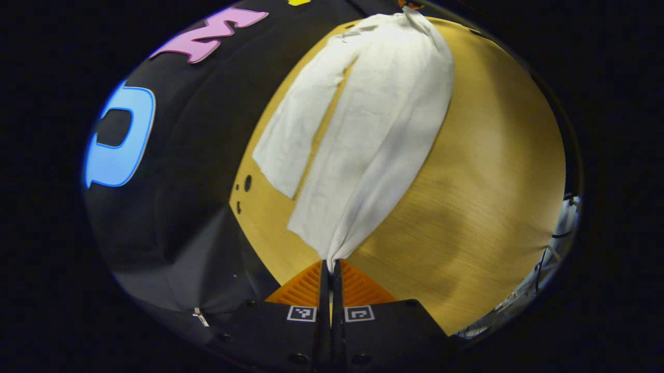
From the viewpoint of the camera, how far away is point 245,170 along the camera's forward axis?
479 millimetres

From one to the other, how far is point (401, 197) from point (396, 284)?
0.411 feet

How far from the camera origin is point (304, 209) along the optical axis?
0.952ft

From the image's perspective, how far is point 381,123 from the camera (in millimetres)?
209

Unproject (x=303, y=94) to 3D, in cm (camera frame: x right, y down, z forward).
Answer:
(-7.1, -27.4, 34.5)

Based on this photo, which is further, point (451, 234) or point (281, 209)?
point (281, 209)

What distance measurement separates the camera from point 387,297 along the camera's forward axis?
76 millimetres

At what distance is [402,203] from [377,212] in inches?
1.28

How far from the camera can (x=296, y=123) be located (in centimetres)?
34.2

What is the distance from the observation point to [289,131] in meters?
0.35

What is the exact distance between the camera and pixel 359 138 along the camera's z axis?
23.2cm

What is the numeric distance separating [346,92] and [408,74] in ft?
0.40

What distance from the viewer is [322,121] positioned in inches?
11.39

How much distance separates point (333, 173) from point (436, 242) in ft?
0.60

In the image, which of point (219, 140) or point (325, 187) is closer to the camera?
point (325, 187)

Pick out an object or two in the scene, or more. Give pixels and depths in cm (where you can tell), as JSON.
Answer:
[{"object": "white trousers", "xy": [373, 129], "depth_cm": 21.7}, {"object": "wooden table", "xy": [493, 171]}]

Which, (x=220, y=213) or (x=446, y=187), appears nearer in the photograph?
(x=446, y=187)

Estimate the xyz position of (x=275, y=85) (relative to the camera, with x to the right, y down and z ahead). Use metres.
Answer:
(-0.194, -0.415, 0.443)
